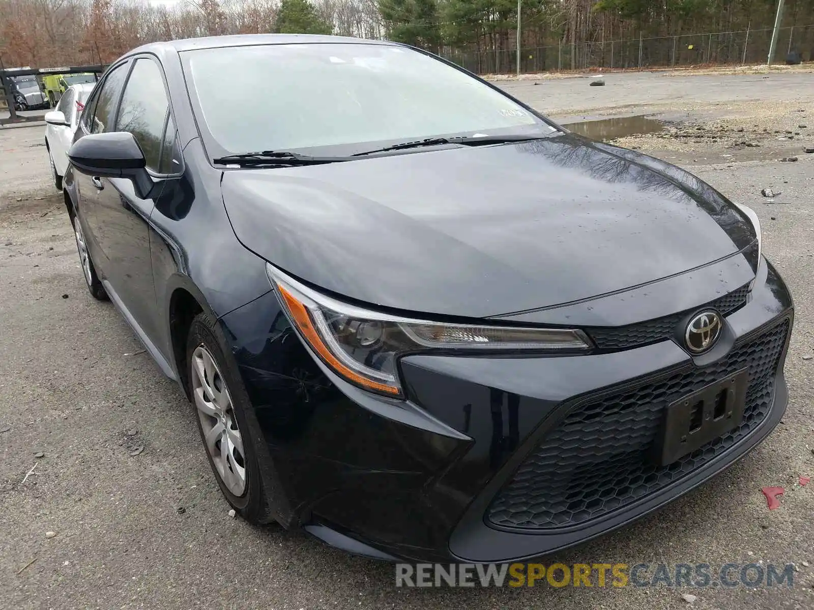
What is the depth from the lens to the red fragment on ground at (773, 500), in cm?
206.2
